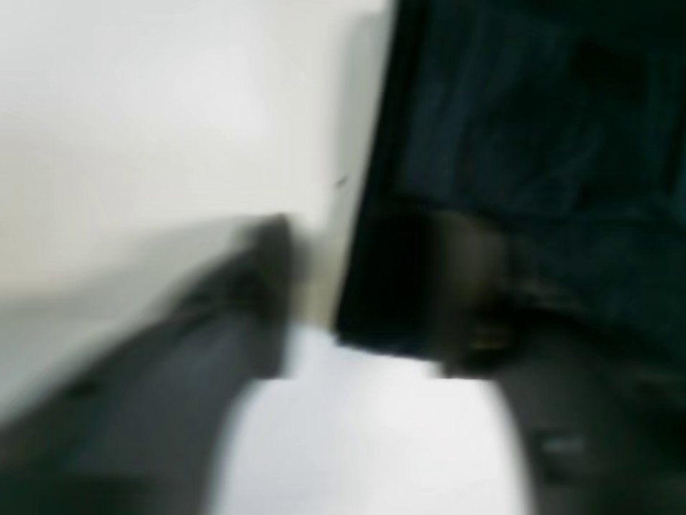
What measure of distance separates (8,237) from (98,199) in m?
0.030

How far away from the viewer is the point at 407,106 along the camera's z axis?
116 millimetres

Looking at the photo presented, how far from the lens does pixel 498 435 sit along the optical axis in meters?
0.117

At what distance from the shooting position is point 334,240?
11.4 centimetres

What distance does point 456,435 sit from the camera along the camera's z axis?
0.118 metres

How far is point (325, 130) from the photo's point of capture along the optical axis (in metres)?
0.128

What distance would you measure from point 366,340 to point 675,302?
0.318 feet

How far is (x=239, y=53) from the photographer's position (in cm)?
13.3

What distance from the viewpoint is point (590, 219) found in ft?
0.374

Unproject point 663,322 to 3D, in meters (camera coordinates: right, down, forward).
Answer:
(0.099, 0.020, 0.111)

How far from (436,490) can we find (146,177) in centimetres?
13.4

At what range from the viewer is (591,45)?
11.9cm

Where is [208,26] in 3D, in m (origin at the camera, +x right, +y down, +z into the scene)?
(-0.045, -0.078, 0.135)

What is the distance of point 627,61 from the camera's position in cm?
11.8

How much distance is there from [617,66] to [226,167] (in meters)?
0.131

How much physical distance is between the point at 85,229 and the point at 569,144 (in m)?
0.155

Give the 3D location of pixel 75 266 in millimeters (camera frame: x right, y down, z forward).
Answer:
(-83, 3, 128)

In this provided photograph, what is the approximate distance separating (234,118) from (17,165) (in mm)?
70
